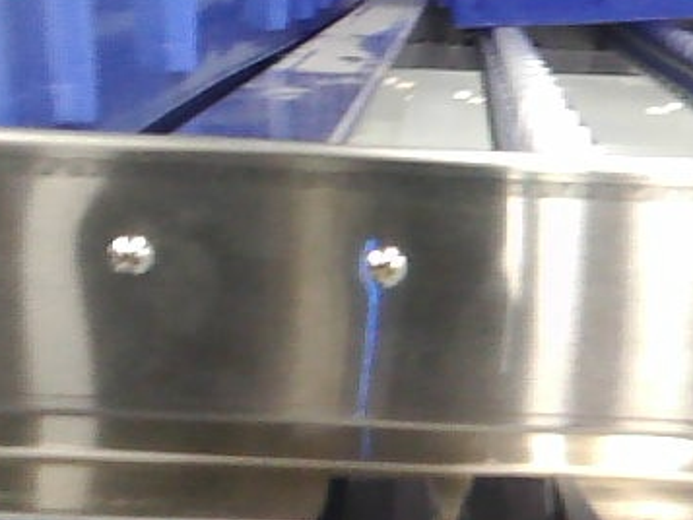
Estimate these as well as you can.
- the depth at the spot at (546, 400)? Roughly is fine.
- I'd say 21 centimetres.
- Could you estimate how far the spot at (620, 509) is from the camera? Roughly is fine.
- Roughly 21 centimetres from the viewpoint.
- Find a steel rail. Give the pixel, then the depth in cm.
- (445, 323), 21 centimetres
